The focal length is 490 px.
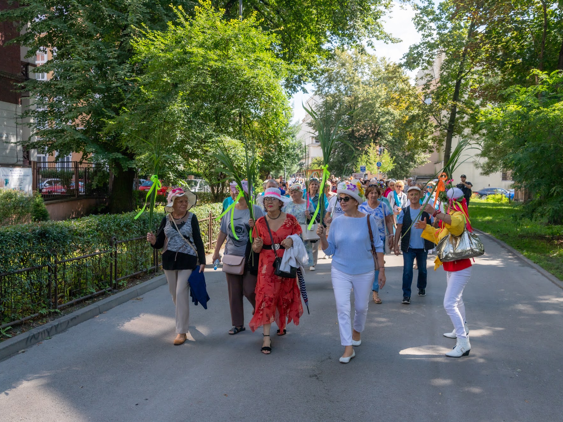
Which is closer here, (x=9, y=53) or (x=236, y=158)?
(x=236, y=158)

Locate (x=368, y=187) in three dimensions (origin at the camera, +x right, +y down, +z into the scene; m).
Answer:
(1.49, -0.40, 8.39)

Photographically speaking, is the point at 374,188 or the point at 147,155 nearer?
the point at 374,188

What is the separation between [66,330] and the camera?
6.67m

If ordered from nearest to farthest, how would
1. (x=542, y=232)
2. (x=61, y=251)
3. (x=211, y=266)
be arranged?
(x=61, y=251), (x=211, y=266), (x=542, y=232)

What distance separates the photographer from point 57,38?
65.0 ft

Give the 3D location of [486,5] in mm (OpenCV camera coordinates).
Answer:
(9632, -9660, 23099)

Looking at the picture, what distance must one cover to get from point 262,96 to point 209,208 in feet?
13.7

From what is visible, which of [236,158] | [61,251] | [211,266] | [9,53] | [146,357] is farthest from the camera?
[9,53]

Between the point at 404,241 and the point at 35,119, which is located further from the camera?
the point at 35,119

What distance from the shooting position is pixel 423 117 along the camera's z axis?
101 ft

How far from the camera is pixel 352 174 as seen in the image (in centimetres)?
1083

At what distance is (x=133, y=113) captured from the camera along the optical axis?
51.5 feet

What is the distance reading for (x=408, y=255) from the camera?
800cm

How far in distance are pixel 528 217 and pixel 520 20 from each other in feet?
38.9

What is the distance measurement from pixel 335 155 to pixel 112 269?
41264 mm

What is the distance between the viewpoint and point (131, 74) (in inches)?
705

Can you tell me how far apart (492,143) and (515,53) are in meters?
6.37

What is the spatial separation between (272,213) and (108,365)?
2.45 metres

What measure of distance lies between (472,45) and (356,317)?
24017 millimetres

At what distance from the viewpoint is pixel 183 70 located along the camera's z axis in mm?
14491

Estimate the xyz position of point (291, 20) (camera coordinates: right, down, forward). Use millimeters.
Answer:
(486, -9085, 23543)

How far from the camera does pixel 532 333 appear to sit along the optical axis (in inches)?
249
